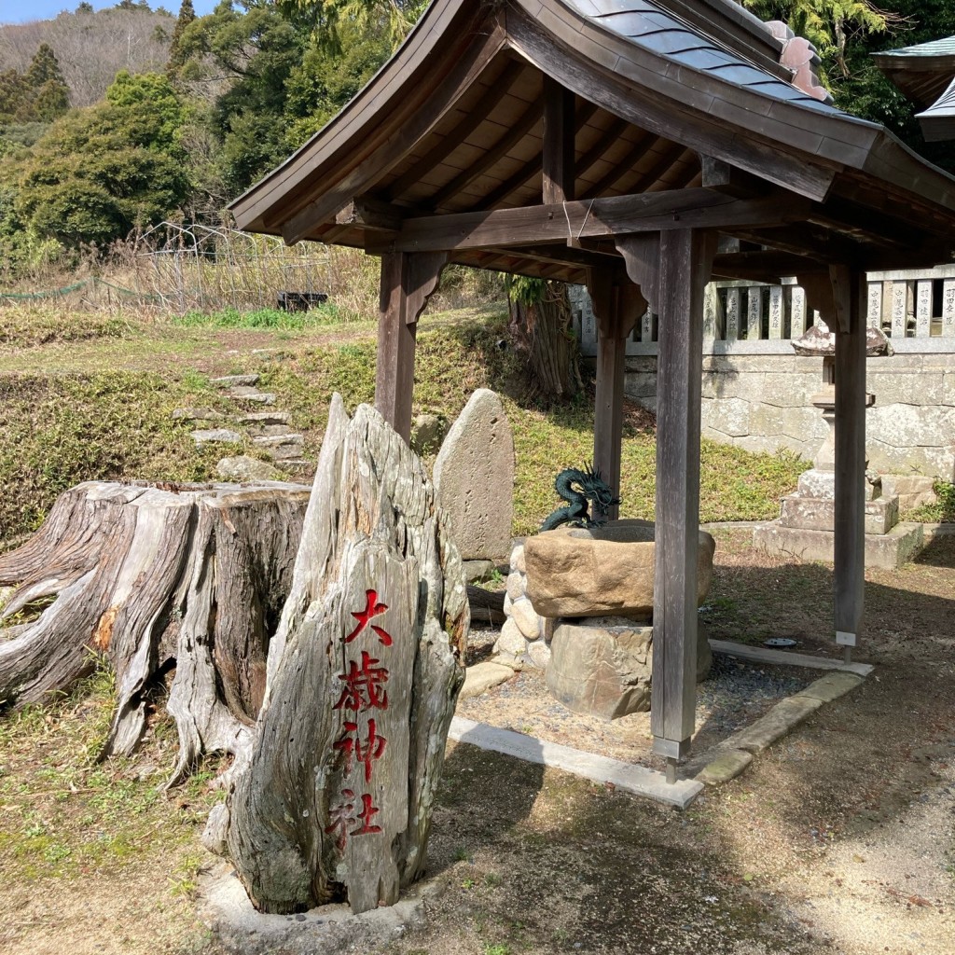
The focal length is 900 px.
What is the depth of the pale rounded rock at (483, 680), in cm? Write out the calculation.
Edges: (459, 698), (514, 670)
True size ≈ 37.0 cm
Size in pixels = √((514 - 459)² + (698 - 670)²) = 62 px
Depth = focal length × true size / size in pixels = 900 × 37.0 / 62 = 537.1 cm
